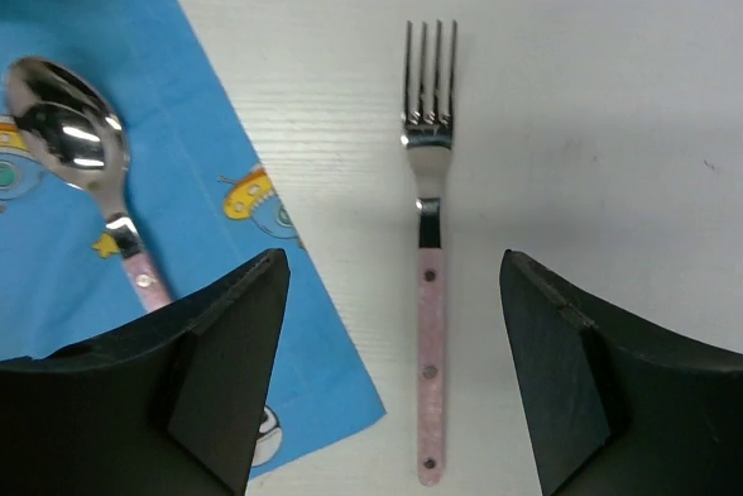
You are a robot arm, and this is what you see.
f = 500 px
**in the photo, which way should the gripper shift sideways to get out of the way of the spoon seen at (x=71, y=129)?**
Right

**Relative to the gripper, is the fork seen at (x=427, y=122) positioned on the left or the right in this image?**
Right

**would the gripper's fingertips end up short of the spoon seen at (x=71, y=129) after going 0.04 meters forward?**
Yes

